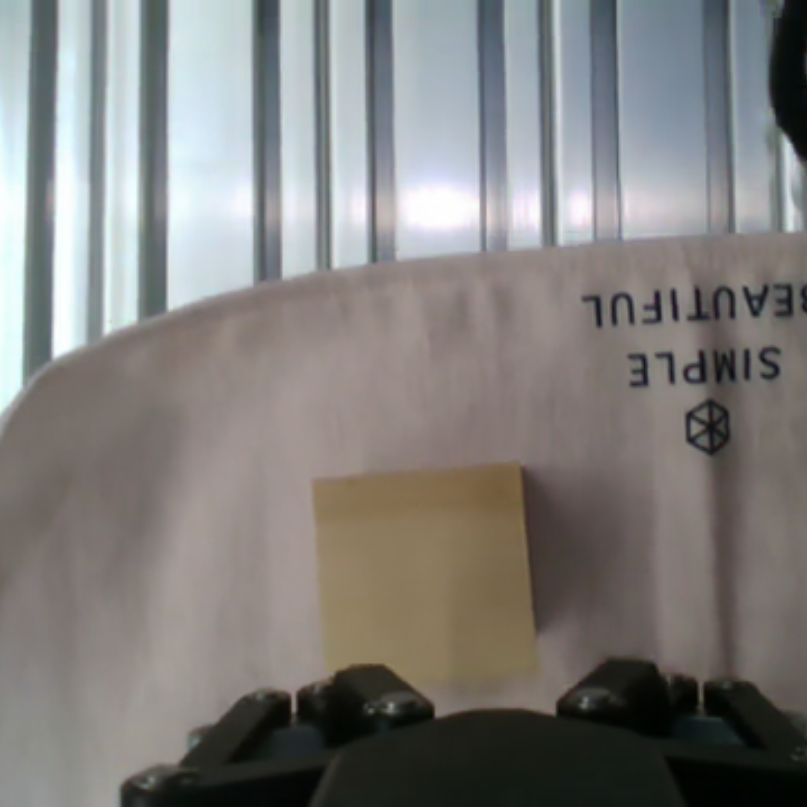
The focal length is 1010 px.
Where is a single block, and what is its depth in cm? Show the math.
Pixel: (424, 572)
Edge pixels: (320, 592), (530, 575)
Size in pixels = sqrt((530 - 320)^2 + (592 - 575)^2) = 211 px
Real size ≈ 5.9 cm
Depth = focal length * real size / size in pixels = 1010 * 5.9 / 211 = 28.2 cm
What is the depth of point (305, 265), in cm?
34.9
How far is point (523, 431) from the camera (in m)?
0.32
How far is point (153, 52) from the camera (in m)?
0.35
